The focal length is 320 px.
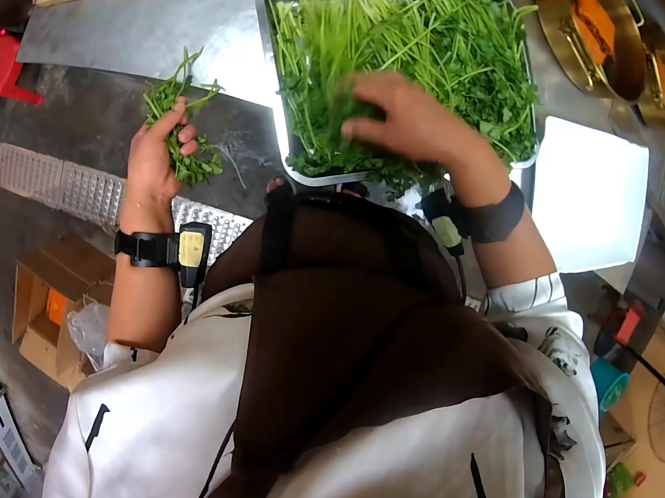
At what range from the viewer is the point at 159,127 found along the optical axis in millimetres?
291

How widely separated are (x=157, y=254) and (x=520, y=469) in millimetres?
354

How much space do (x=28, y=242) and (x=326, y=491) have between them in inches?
68.69

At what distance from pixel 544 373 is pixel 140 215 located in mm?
395

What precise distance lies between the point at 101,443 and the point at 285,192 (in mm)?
400

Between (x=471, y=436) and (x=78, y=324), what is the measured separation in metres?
1.19

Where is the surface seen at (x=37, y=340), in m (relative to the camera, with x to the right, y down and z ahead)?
(-1.386, 0.447, 1.009)

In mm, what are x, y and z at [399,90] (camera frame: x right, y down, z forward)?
(65, -145, 269)

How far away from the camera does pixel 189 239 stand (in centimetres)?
31.6

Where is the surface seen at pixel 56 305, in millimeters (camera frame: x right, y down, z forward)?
(-1280, 269, 1088)

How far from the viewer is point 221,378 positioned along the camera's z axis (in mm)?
144

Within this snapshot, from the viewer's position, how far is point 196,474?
0.397 feet

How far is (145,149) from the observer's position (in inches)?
11.18

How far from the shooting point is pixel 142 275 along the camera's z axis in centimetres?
29.2

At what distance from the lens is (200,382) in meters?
0.14

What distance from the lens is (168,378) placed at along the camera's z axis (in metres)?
0.14

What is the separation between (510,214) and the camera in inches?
10.49
